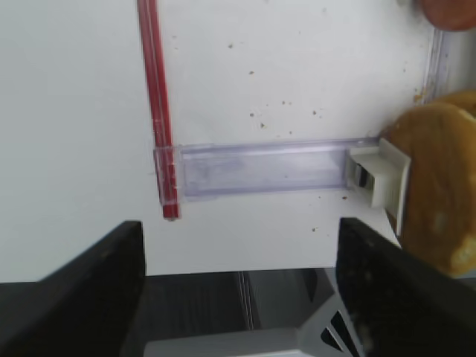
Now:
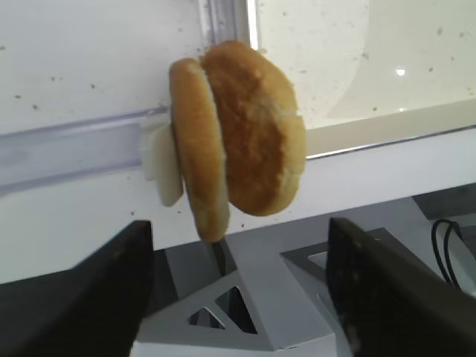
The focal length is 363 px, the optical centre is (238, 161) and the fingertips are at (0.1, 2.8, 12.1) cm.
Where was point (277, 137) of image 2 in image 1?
out of view
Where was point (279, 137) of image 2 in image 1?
out of view
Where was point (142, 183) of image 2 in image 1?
[331, 204]
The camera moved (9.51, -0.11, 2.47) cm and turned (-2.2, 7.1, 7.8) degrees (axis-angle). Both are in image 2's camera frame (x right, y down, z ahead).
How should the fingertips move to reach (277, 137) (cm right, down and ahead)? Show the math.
In image 1: out of view, so can't triangulate
Depth by eye ≈ 15.1 cm
Right of the camera = (x − centre x) × depth ÷ focal length = (277 − 238) × 15.1 ÷ 363 = 1.6 cm
Down from the camera = (y − centre y) × depth ÷ focal length = (137 − 161) × 15.1 ÷ 363 = -1.0 cm
Offset = (right, down, depth) − fingertips = (1.6, -1.0, 15.1) − (0.1, 2.8, 12.1) = (1.5, -3.8, 3.0) cm
If I closed now, would that point be between the fingertips? no
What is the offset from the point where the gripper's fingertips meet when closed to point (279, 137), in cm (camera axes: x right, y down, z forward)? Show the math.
In image 1: out of view, so can't triangulate
Depth by eye ≈ 15.0 cm
Right of the camera = (x − centre x) × depth ÷ focal length = (279 − 238) × 15.0 ÷ 363 = 1.7 cm
Down from the camera = (y − centre y) × depth ÷ focal length = (137 − 161) × 15.0 ÷ 363 = -1.0 cm
Offset = (right, down, depth) − fingertips = (1.7, -1.0, 15.0) − (0.1, 2.8, 12.1) = (1.6, -3.8, 2.9) cm
If I closed now, would that point be between the fingertips? no
